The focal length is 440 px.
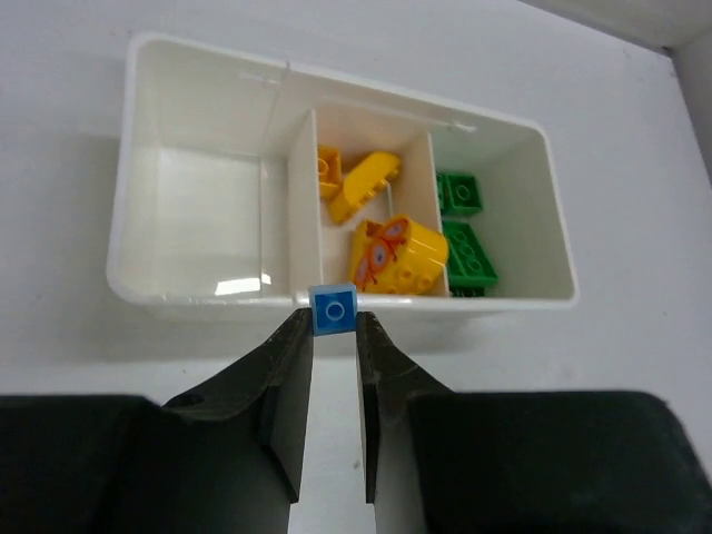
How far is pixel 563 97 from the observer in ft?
1.667

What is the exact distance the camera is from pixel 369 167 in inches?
12.65

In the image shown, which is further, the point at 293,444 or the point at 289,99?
the point at 289,99

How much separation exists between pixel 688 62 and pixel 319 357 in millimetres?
747

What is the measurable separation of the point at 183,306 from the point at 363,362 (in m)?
0.126

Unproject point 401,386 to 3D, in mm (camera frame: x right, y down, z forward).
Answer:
(8, 21, 82)

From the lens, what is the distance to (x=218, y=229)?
0.981 ft

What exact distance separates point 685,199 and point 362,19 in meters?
0.472

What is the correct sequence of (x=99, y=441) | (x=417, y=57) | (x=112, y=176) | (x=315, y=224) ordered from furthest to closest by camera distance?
(x=417, y=57)
(x=112, y=176)
(x=315, y=224)
(x=99, y=441)

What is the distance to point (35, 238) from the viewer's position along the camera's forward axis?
0.256 meters

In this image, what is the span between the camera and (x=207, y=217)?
29.8 cm

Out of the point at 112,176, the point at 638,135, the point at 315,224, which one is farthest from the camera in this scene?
the point at 638,135

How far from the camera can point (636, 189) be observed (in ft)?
1.709

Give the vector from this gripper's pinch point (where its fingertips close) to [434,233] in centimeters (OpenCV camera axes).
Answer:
(5.4, -4.2, 12.7)

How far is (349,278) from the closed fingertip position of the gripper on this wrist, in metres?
0.171

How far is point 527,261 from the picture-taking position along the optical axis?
0.326 metres

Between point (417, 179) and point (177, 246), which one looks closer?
point (177, 246)

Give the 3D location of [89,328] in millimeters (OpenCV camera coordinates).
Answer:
(-159, 33, 255)

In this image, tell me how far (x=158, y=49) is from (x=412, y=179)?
18.3 cm

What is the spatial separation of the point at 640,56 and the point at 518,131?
45.0 cm

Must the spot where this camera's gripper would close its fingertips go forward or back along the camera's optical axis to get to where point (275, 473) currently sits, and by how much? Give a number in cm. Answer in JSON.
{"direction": "back", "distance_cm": 7.5}

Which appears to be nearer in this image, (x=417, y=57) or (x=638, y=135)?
(x=417, y=57)

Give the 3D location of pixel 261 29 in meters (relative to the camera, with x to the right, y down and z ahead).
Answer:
(-0.081, -0.204, 0.361)

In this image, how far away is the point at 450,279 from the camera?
31.9cm

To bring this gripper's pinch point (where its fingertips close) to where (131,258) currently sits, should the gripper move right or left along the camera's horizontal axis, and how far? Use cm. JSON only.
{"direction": "left", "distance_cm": 10.5}

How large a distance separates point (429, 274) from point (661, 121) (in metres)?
0.528

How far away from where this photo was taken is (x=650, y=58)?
0.620m
